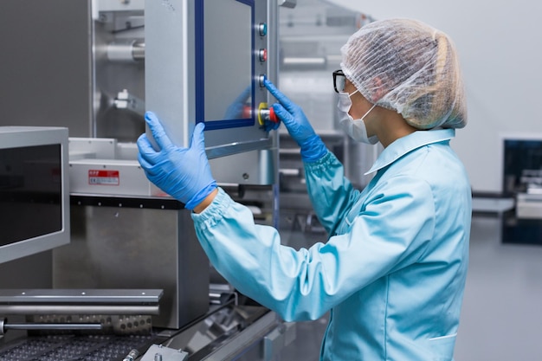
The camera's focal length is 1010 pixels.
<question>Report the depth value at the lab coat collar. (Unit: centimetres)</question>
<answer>Approx. 196 centimeters</answer>
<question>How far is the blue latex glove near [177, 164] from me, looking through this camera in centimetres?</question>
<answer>Approx. 176 centimeters</answer>
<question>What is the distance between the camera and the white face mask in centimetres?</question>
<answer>Approx. 201 centimeters</answer>
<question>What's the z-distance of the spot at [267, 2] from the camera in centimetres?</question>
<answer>Approx. 218 centimeters</answer>
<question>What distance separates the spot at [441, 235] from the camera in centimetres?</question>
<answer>Approx. 189 centimeters</answer>
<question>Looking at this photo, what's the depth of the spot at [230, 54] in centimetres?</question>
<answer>Approx. 197 centimeters</answer>
